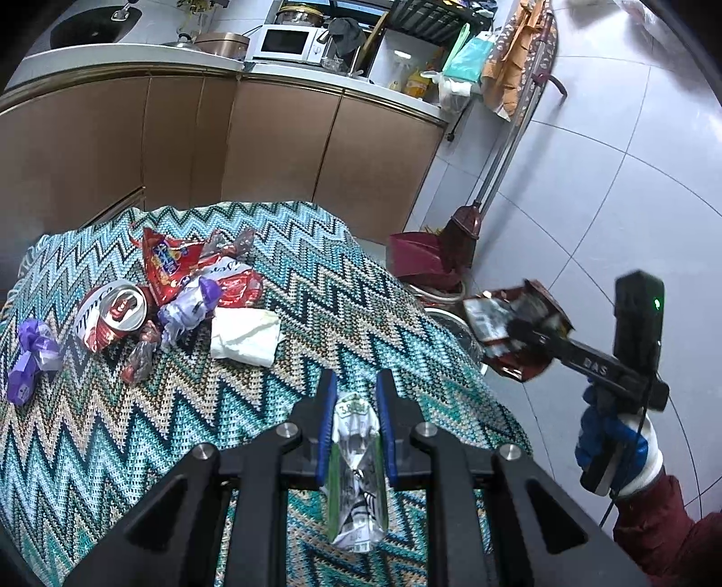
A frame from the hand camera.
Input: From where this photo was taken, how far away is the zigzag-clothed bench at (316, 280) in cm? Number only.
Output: 36.5
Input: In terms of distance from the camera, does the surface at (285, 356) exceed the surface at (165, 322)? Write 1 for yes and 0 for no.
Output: 1
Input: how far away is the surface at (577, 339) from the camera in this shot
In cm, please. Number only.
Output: 45.2
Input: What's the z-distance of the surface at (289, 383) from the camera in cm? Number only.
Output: 24.2
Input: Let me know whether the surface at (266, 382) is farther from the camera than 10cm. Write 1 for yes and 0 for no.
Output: 1
